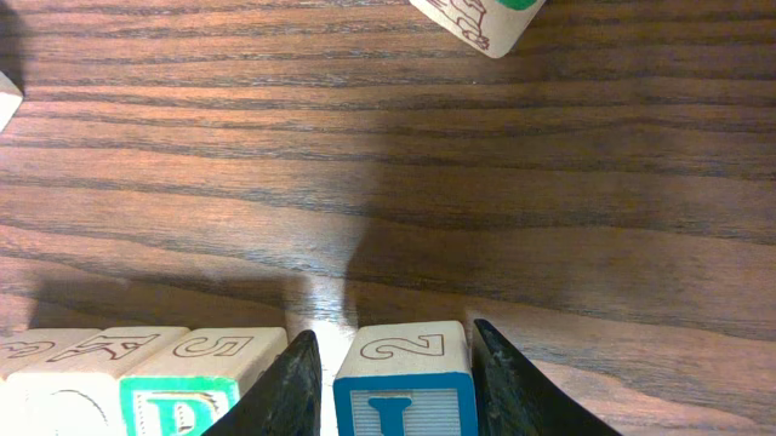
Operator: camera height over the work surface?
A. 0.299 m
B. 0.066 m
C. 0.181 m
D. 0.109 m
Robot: D
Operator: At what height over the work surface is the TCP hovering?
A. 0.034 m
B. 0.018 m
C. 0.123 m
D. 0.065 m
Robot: B
